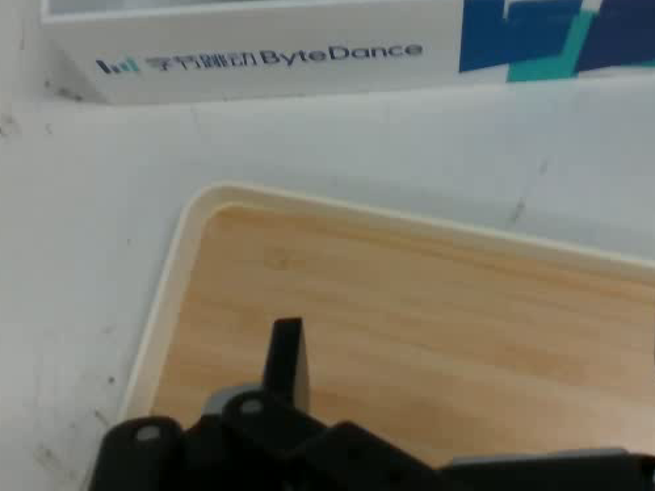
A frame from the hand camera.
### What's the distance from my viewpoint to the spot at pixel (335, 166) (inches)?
16.0

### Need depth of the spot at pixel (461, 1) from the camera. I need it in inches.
13.1

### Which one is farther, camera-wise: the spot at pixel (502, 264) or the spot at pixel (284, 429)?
spot at pixel (502, 264)

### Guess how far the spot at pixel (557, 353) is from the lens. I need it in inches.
14.4

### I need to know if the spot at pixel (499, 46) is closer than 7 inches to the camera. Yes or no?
no

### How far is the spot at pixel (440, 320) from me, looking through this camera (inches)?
14.8

